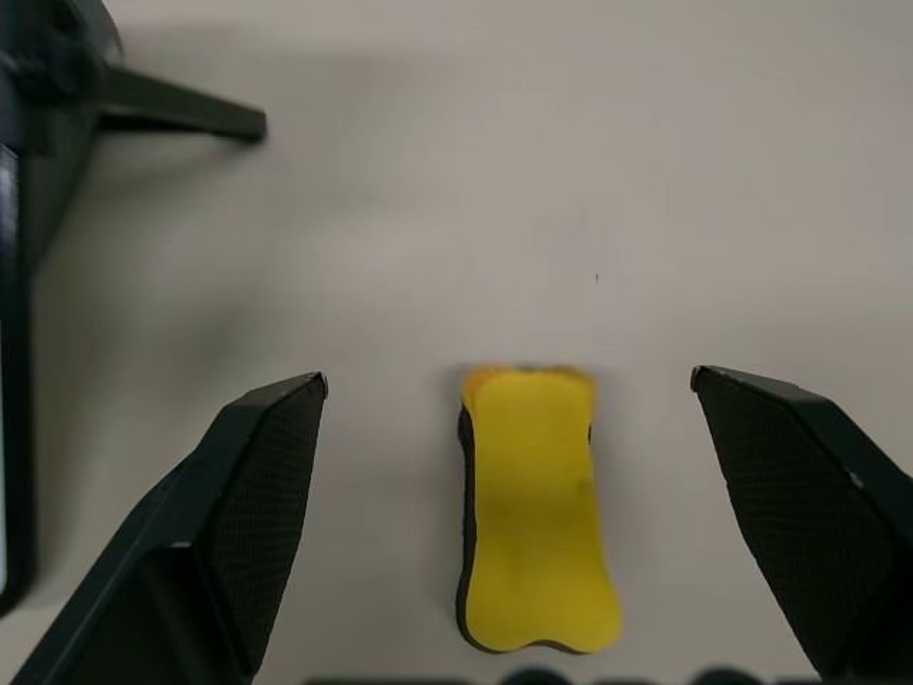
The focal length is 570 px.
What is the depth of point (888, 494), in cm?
6.2
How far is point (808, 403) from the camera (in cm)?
7.5
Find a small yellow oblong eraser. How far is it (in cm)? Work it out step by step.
Position in the image: (535, 503)
Edges: (538, 643), (542, 368)
Apparent size = √((542 − 538)² + (643 − 368)²) = 275 px
Physical size ≈ 7.2 cm
Distance from the camera = focal length × physical size ÷ apparent size = 570 × 7.2 ÷ 275 = 14.9 cm
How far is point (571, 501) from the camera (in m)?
0.151
